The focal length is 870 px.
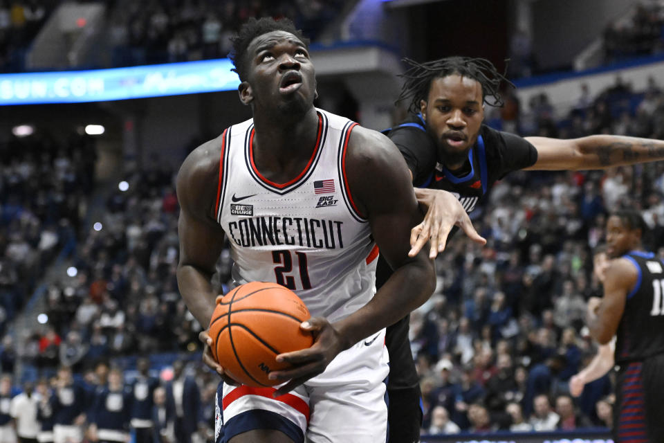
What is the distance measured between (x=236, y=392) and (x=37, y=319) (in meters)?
16.2

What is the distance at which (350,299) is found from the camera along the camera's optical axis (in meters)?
3.56

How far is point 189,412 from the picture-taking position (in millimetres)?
12062

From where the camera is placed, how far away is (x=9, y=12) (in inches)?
977

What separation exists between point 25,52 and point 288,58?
22092 mm

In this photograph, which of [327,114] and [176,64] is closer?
[327,114]

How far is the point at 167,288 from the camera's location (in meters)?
16.5

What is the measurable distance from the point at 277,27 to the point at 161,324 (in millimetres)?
12566

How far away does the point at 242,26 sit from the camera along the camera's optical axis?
137 inches

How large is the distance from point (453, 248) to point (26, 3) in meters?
16.7

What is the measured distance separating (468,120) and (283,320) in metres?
1.64

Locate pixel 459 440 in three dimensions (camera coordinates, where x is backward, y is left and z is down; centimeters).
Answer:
(-813, -119, 205)

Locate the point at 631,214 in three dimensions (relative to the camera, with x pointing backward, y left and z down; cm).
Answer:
(-546, -188, -4)

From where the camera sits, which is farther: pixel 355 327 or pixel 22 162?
pixel 22 162

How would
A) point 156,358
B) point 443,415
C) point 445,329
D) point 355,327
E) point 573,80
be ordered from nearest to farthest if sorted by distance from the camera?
point 355,327 < point 443,415 < point 445,329 < point 156,358 < point 573,80

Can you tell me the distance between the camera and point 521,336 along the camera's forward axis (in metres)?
11.3

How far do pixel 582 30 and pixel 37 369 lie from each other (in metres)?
14.4

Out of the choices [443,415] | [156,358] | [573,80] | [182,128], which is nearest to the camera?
[443,415]

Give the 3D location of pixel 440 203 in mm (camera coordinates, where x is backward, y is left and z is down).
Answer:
(-3299, -413, -67)

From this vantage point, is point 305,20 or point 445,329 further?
point 305,20

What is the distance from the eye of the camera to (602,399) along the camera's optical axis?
9.70m

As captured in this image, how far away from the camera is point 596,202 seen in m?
13.1

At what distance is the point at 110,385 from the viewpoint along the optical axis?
41.9 ft
